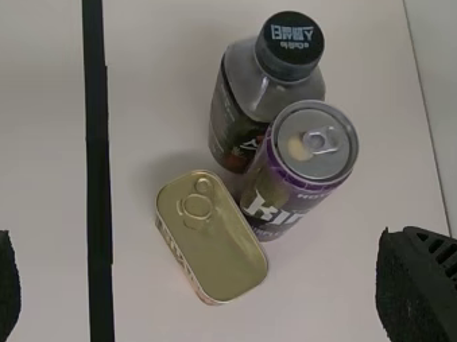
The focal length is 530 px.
**I'd like the real length of the tin at column 210, row 238, please.**
Approx. 10 cm.

**Edge to edge, how wide is the tin at column 210, row 238?**
Approx. 6 cm.

**How far does the tin at column 210, row 238 lie from the point of view of this shot?**
Approx. 40 cm.

